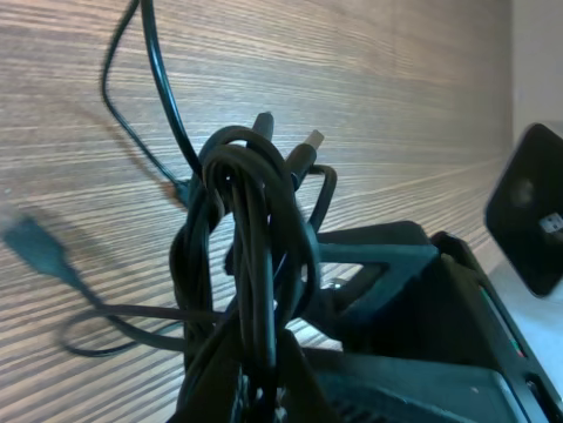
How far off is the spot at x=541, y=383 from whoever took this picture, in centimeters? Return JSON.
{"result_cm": 11.6}
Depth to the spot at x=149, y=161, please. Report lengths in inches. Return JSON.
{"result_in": 8.7}
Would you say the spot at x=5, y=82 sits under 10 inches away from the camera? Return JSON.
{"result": true}
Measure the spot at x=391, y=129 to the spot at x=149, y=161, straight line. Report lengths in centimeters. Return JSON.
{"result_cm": 28.8}
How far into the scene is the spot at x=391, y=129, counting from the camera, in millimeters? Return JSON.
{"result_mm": 422}
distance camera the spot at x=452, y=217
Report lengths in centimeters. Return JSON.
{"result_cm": 55.5}
